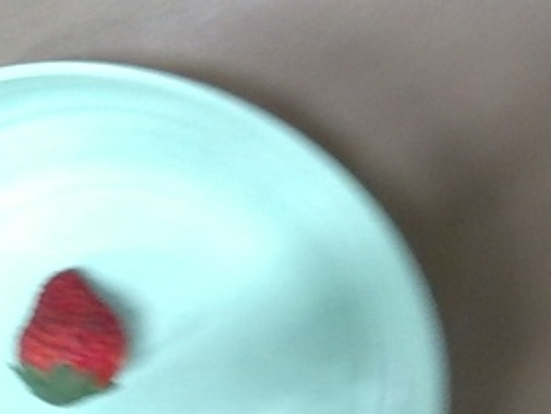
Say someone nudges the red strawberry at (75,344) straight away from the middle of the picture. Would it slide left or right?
left
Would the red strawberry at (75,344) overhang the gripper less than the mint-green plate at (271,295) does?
yes
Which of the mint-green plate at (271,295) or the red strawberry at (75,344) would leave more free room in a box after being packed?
the red strawberry
